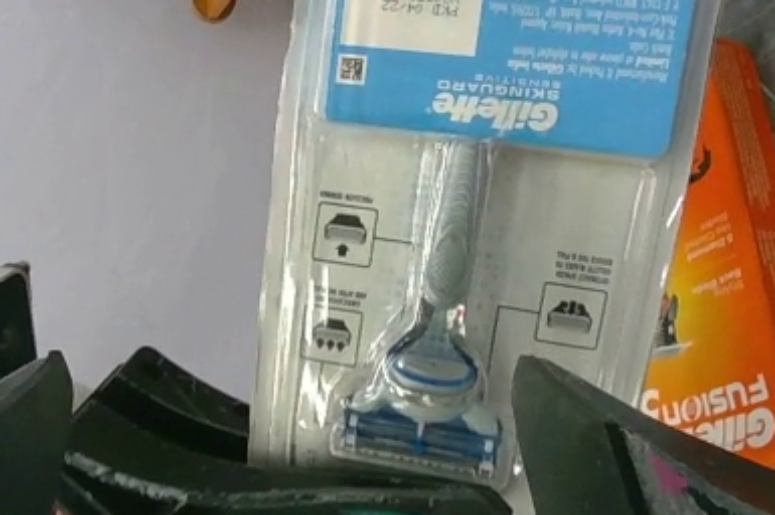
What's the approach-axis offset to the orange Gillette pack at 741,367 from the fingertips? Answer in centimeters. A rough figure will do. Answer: 7 centimeters or so.
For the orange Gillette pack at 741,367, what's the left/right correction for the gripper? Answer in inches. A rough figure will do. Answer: My estimate is 6 inches right.
